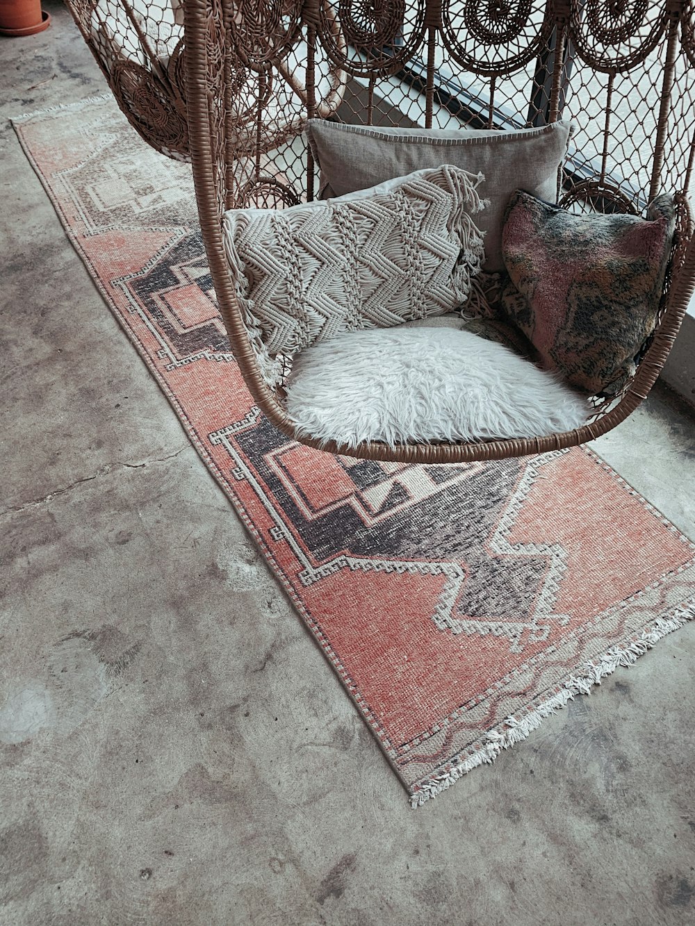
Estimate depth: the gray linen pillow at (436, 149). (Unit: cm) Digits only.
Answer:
212
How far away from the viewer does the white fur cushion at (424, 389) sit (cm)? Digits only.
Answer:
196
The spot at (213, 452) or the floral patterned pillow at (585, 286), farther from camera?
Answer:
spot at (213, 452)
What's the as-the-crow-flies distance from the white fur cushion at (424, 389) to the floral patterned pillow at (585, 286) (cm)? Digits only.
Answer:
33
